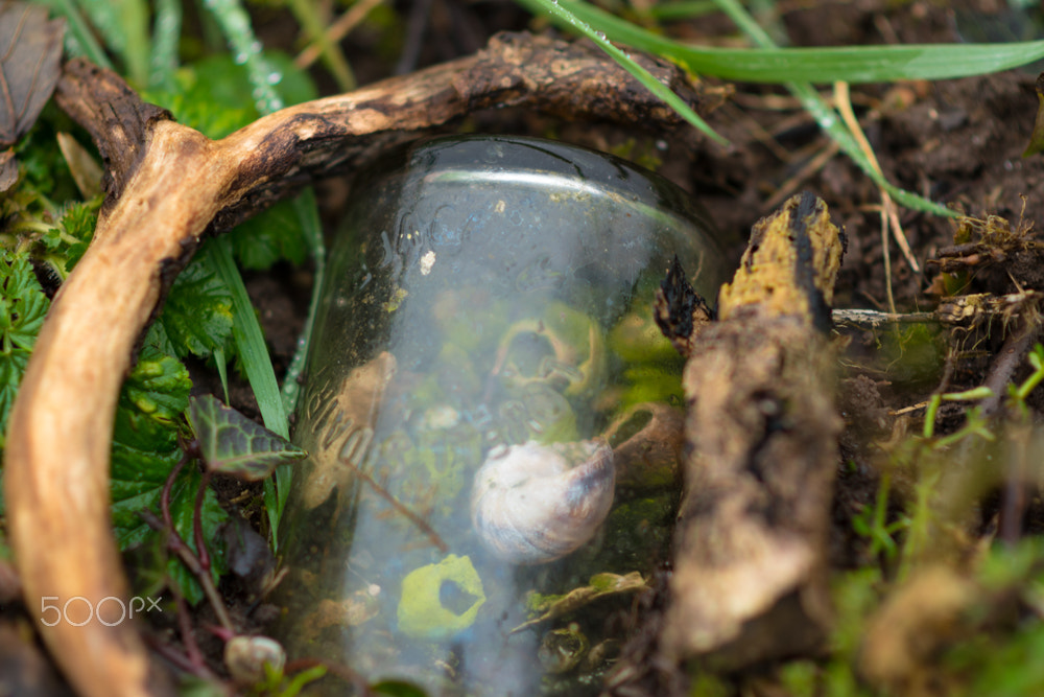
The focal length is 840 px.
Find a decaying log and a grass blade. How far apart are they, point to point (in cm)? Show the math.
Decaying log: pixel (759, 452), depth: about 12.0 cm
Grass blade: pixel (250, 340), depth: about 17.5 cm
Difference in the image plane: about 9.2 cm
Depth difference = 17.5 - 12.0 = 5.5 cm
Distance = sqrt(difference in the image plane^2 + depth difference^2) = sqrt(9.2^2 + 5.5^2) = 10.7 cm
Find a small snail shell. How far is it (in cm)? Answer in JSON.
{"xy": [542, 498], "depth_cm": 14.0}
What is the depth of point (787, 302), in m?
0.134
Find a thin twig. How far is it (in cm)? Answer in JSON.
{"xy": [192, 566], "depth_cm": 14.0}
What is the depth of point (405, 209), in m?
0.168
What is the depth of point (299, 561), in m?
0.153
